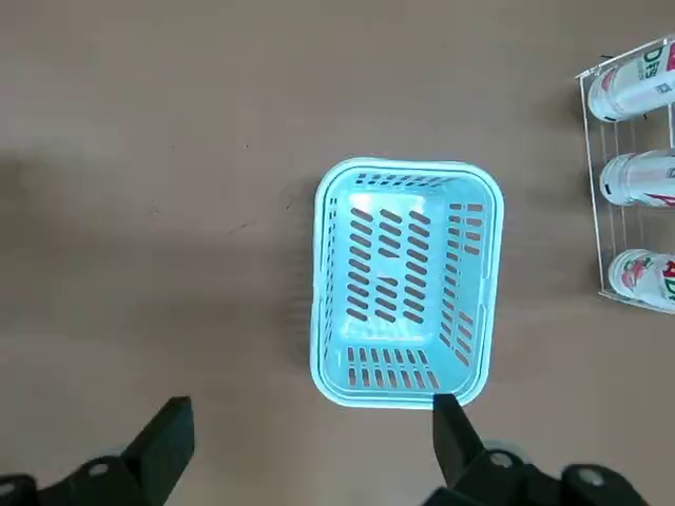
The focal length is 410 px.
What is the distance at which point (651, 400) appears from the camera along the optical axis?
62.1cm

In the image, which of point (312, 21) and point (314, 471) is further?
point (314, 471)

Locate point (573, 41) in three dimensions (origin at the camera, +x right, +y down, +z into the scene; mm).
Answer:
(323, -294, 558)

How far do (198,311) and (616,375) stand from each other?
0.635 metres

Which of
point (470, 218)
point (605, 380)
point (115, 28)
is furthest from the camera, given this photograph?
point (605, 380)

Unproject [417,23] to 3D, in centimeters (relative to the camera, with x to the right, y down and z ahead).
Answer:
(10.7, -31.5, 55.3)

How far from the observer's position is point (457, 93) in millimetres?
564

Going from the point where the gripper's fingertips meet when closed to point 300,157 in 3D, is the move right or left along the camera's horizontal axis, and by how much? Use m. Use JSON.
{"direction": "left", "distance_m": 0.046}

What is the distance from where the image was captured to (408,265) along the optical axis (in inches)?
23.16

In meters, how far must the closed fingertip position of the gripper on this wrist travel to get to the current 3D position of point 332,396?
0.319

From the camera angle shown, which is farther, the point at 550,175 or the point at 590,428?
the point at 590,428

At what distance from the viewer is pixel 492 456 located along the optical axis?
0.098 m

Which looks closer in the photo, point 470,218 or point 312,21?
point 470,218

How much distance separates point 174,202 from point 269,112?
185mm

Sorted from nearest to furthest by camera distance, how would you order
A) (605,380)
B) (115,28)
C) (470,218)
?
(470,218)
(115,28)
(605,380)

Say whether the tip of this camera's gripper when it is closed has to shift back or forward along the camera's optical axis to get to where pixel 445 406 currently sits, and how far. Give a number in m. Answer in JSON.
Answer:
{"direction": "back", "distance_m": 0.028}

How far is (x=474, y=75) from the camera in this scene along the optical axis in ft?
1.843

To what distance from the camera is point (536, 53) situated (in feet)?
1.835

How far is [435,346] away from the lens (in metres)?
0.586

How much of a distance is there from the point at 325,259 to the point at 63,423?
500 mm

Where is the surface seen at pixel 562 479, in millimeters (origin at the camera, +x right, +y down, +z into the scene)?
(53, 53, 96)

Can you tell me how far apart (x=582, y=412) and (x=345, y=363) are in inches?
15.39

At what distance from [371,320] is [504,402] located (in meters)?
0.242

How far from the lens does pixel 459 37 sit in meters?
0.555

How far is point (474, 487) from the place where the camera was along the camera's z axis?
0.280 ft

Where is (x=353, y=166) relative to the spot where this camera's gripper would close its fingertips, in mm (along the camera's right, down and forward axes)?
(24, -146, 265)

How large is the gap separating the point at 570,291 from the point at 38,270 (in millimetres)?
776
